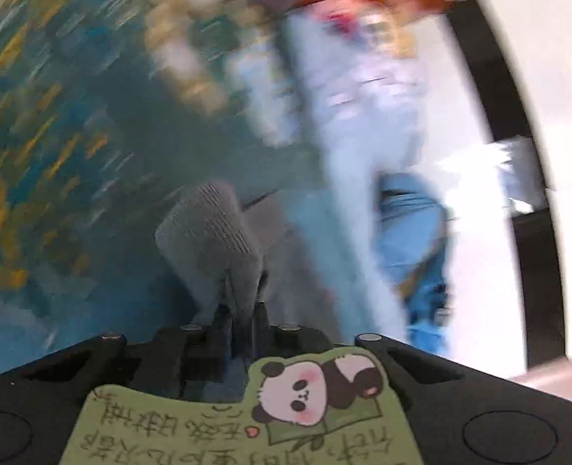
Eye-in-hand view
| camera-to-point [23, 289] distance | 136 millimetres |
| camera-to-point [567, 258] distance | 1647 millimetres |
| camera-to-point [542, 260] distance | 1707 millimetres |
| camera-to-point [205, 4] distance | 414 millimetres |
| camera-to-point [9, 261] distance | 132 millimetres |
